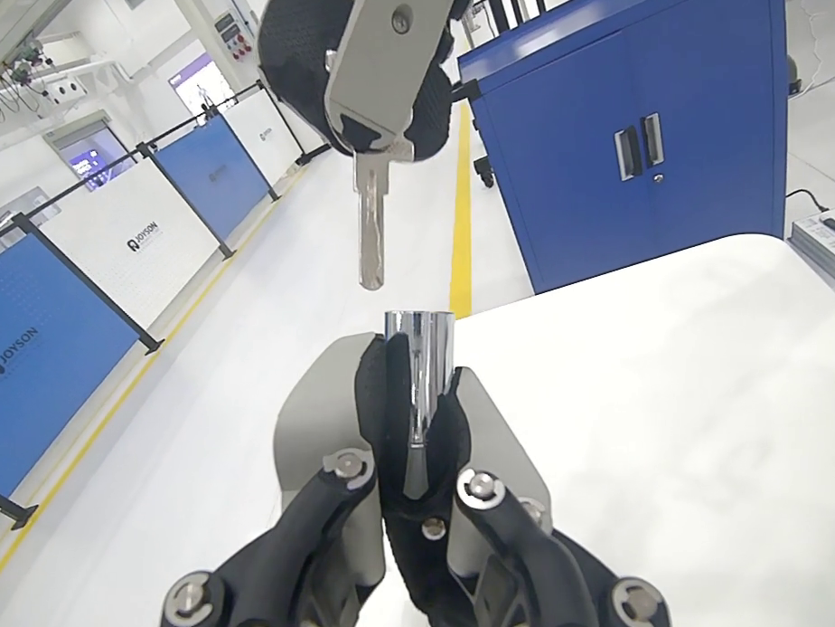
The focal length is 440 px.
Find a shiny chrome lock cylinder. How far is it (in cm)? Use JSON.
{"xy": [422, 352], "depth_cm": 11.3}
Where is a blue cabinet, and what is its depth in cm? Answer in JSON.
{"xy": [632, 128], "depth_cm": 92.0}
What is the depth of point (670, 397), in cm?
40.1
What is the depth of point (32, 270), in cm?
264.1
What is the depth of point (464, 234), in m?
2.27
